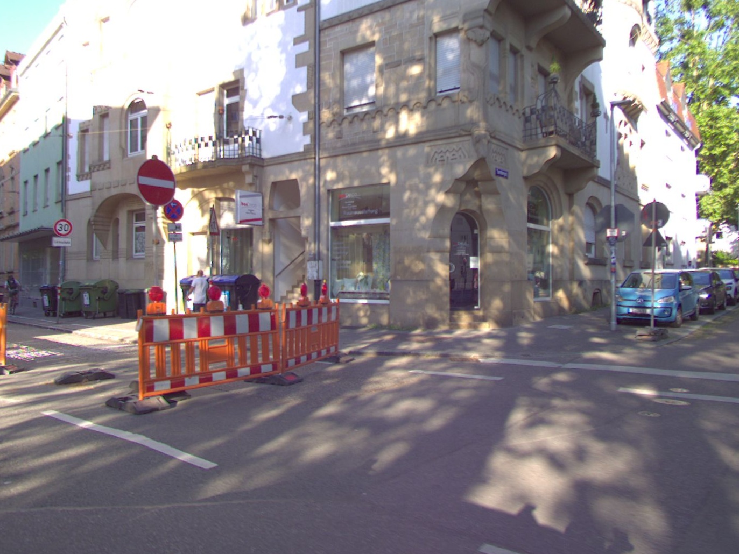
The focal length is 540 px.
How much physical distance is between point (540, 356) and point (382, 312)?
15.6 feet

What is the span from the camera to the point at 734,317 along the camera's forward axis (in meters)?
18.6

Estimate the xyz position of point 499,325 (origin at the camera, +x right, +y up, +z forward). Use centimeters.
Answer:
(328, -118, 1389)

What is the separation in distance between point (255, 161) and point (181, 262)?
15.9 ft

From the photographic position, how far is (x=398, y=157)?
1411 cm

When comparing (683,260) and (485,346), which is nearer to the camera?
(485,346)

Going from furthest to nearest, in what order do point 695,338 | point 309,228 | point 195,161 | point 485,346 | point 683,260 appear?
point 683,260, point 195,161, point 309,228, point 695,338, point 485,346

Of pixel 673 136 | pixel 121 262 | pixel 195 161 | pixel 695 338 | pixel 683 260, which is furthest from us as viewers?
pixel 683 260

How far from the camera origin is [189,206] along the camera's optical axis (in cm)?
1836

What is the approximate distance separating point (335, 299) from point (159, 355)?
5.17m

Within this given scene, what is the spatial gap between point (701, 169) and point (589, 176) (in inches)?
1237

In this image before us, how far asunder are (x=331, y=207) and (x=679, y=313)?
9468 millimetres

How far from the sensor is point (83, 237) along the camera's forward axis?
22.4 metres

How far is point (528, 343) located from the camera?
39.8ft

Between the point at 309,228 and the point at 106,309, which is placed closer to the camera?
the point at 309,228

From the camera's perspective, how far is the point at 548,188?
1665 centimetres

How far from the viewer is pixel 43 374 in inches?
379

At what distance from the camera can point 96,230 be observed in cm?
2072

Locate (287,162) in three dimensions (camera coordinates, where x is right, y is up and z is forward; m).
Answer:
(-2.46, 3.32, 15.86)

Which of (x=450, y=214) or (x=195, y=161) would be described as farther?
(x=195, y=161)

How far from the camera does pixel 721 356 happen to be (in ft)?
32.3

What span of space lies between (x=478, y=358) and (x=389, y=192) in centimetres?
625

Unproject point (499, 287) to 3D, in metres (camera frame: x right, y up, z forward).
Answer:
(3.28, -0.25, 13.91)
